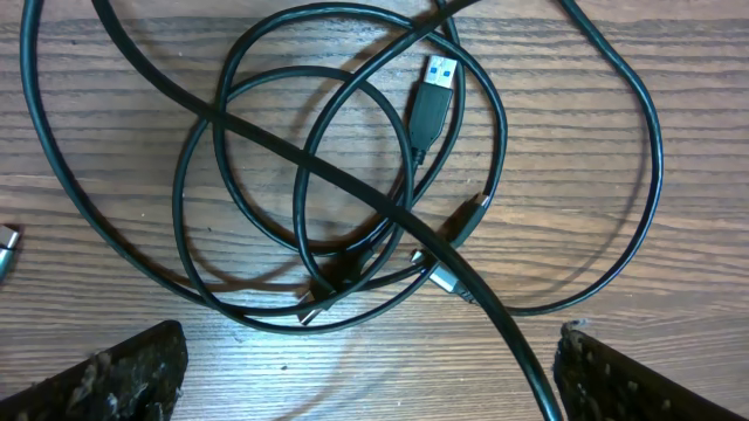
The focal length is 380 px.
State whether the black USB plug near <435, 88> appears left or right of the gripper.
right

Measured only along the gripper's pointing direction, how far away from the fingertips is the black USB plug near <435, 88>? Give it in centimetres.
10.3

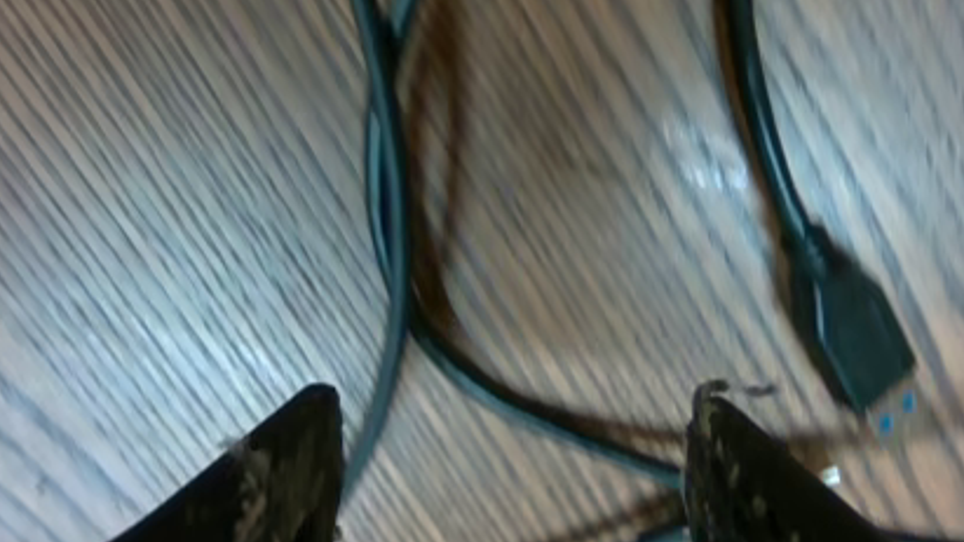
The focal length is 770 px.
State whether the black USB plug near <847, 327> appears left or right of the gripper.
right

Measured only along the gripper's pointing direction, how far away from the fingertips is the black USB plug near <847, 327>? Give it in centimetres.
4.3

